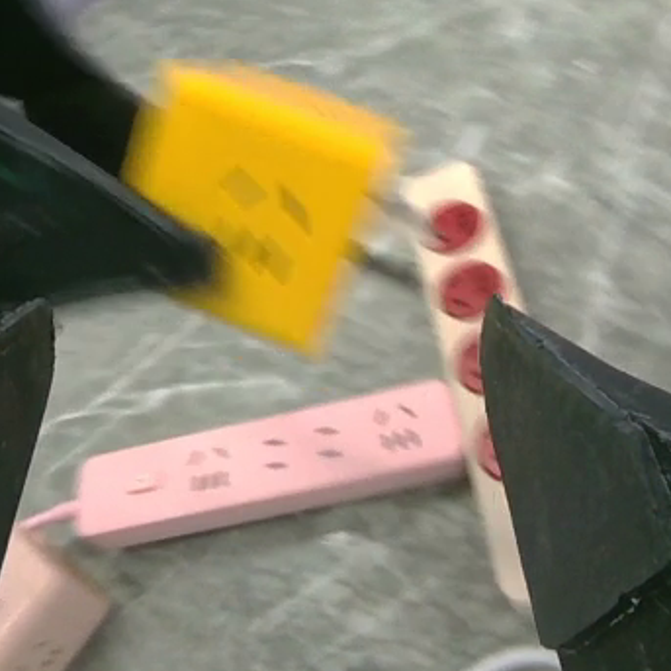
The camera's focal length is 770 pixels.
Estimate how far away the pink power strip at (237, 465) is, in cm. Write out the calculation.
Real size ≈ 4.9 cm
Opposite edges: (229, 426), (250, 522)
Apparent size = √((250 - 229)² + (522 - 426)²) = 98 px
Distance = focal length · real size / apparent size = 770 · 4.9 / 98 = 38.5 cm
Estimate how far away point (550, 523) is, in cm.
10.8
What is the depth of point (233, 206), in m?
0.192
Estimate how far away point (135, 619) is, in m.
0.392
